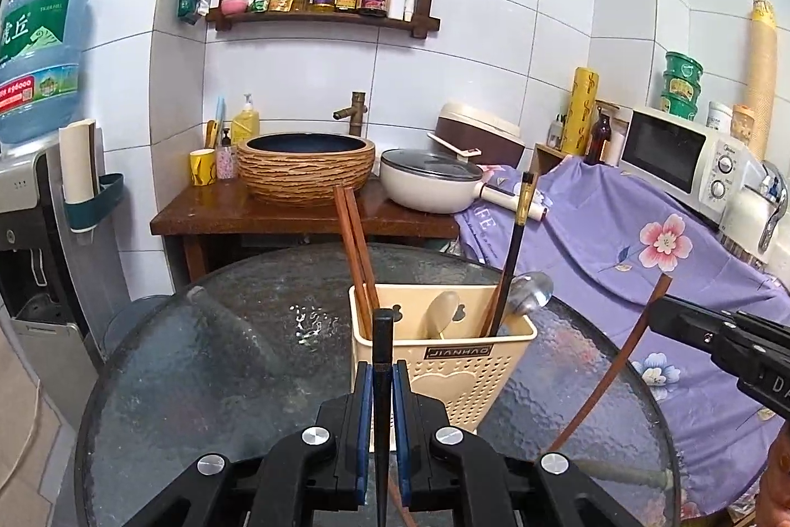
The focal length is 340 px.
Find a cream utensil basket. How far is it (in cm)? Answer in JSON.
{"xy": [462, 371], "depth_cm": 25.4}
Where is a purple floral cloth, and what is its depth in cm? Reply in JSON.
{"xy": [610, 231], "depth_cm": 81.1}
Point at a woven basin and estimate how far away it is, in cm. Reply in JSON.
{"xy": [293, 168], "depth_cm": 73.5}
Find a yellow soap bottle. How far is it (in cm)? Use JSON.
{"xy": [246, 123], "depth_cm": 96.0}
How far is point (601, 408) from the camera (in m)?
0.374
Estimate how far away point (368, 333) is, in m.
0.257
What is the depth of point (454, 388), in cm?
26.6
